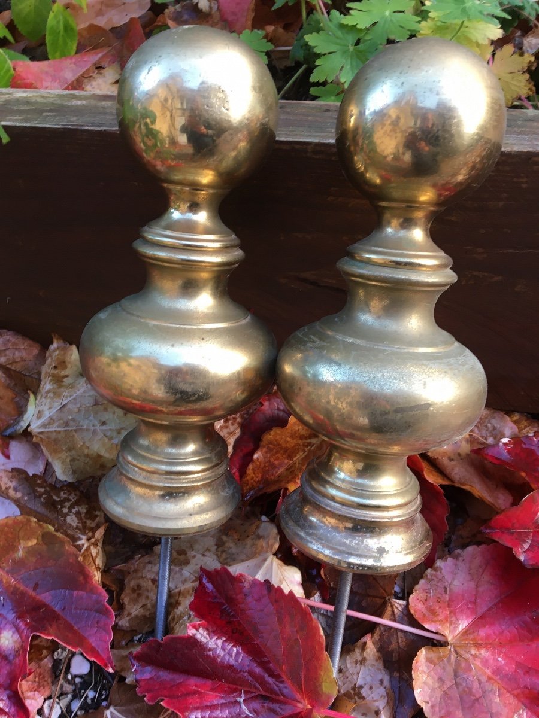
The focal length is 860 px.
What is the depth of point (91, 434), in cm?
48.2
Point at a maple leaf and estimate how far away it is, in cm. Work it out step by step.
Location: (188, 567)
Endpoints: (118, 617), (270, 521)
Size in pixels = sqrt((270 - 118)^2 + (617 - 521)^2) = 180 px
Physical size: about 9.5 cm
Distance = focal length * physical size / size in pixels = 860 * 9.5 / 180 = 45.4 cm
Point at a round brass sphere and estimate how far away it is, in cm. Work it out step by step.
Location: (420, 122)
Endpoints: (351, 182), (488, 66)
Size in pixels = sqrt((488 - 351)^2 + (182 - 66)^2) = 180 px
Physical size: about 7.0 cm
Distance = focal length * physical size / size in pixels = 860 * 7.0 / 180 = 33.4 cm
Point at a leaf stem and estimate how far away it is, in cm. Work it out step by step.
Location: (377, 621)
Endpoints: (299, 599), (446, 639)
Size in pixels = sqrt((446 - 299)^2 + (639 - 599)^2) = 152 px
Physical size: about 7.6 cm
Distance = focal length * physical size / size in pixels = 860 * 7.6 / 152 = 43.0 cm
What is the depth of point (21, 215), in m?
0.472
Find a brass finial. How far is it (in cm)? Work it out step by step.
Location: (392, 307)
Endpoints: (349, 569), (435, 38)
Size in pixels = sqrt((435 - 349)^2 + (569 - 38)^2) = 538 px
Physical size: about 21.8 cm
Distance = focal length * physical size / size in pixels = 860 * 21.8 / 538 = 34.8 cm
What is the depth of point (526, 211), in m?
0.424
